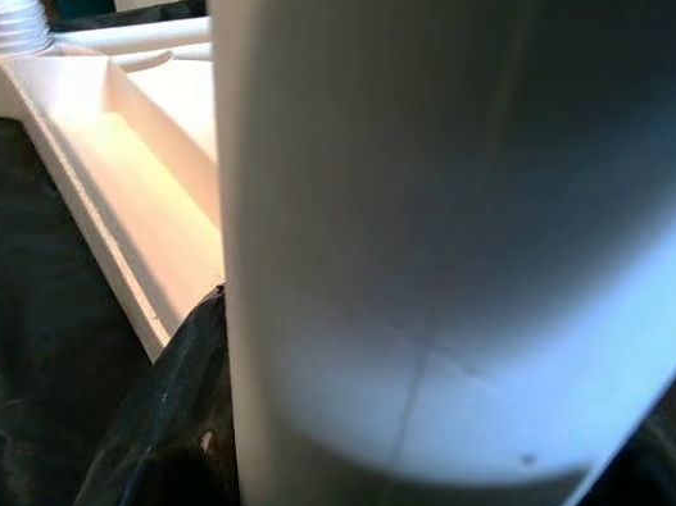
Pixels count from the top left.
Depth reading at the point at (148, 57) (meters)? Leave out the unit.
0.302
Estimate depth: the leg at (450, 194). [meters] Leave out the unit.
0.045
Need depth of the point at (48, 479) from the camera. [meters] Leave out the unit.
0.130
